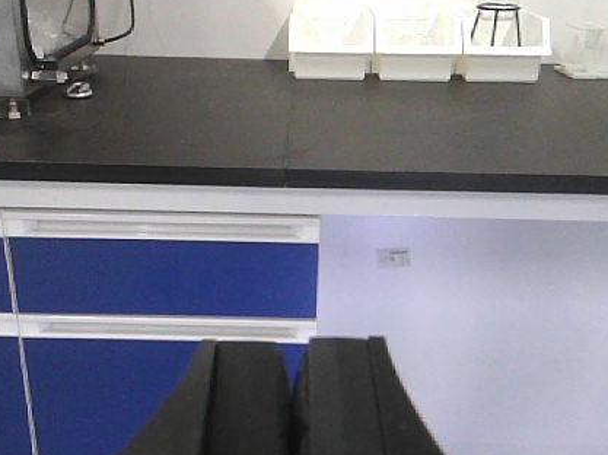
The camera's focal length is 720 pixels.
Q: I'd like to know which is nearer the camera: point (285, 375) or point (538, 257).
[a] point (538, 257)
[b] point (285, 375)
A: b
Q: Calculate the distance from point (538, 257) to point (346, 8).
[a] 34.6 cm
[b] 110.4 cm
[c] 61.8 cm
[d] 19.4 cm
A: c
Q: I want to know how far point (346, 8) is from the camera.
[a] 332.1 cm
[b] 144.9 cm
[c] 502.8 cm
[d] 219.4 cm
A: b
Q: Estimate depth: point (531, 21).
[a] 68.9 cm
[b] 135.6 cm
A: b
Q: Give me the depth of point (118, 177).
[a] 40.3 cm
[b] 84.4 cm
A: b
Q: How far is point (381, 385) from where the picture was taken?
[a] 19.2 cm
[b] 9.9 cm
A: b
